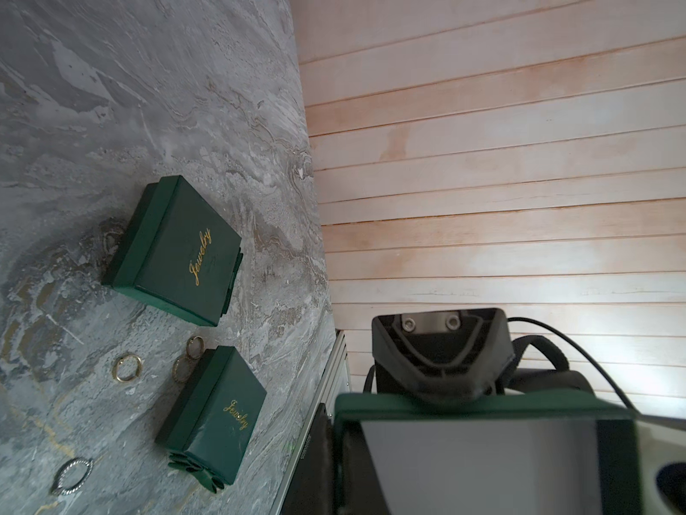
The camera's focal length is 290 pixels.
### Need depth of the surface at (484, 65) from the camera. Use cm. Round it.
Approximately 52cm.

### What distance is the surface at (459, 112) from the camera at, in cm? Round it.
Approximately 55cm.

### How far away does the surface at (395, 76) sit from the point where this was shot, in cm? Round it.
Approximately 55cm.

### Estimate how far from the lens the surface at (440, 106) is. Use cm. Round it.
Approximately 55cm.

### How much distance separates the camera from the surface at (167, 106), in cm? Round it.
Approximately 24cm.

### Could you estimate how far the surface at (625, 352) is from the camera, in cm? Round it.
Approximately 64cm.

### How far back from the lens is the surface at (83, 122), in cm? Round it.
Approximately 18cm.

